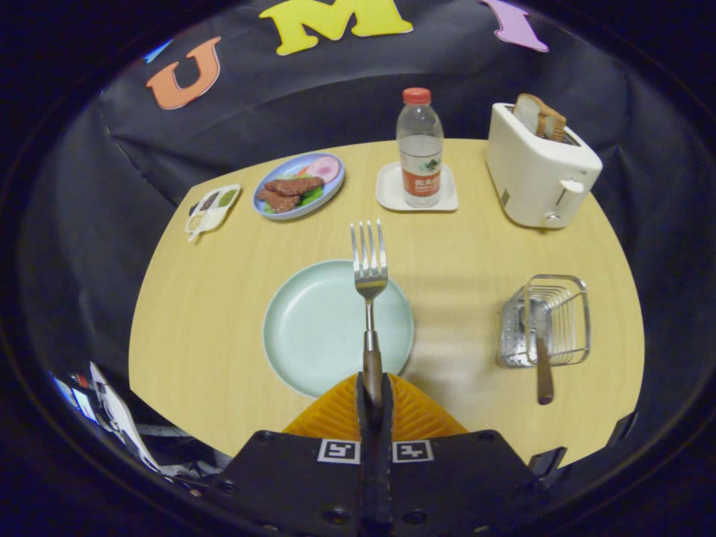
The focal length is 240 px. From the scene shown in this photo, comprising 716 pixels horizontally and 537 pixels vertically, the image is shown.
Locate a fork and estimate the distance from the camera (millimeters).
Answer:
(369, 276), 174 millimeters

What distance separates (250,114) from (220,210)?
0.374 meters

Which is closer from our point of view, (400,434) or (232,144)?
(400,434)

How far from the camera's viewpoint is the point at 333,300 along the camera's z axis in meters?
0.333

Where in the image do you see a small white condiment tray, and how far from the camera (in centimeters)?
(212,209), 52.9 centimeters

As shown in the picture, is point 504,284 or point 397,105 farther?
point 397,105

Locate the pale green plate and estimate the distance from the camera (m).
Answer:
(310, 328), 0.321 m

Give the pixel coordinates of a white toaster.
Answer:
[540, 168]

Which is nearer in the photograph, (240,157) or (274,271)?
(274,271)

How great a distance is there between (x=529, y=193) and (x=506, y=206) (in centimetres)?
6.6

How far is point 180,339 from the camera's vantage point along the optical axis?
0.371m

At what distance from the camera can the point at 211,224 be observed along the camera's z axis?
501 mm

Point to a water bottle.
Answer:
(420, 149)

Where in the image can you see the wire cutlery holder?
[560,298]

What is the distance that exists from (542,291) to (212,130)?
0.981m

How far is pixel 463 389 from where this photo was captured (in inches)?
9.23

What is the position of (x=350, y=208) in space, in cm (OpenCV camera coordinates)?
(-1.6, -12.6, 43.1)

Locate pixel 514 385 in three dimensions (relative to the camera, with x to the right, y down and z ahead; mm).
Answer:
(191, 167, 215)

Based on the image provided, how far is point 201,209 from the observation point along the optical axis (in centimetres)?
54.6

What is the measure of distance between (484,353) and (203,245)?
613 mm

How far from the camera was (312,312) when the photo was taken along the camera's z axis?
331mm

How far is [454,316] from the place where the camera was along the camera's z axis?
0.942 feet

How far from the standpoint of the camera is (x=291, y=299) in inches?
13.52
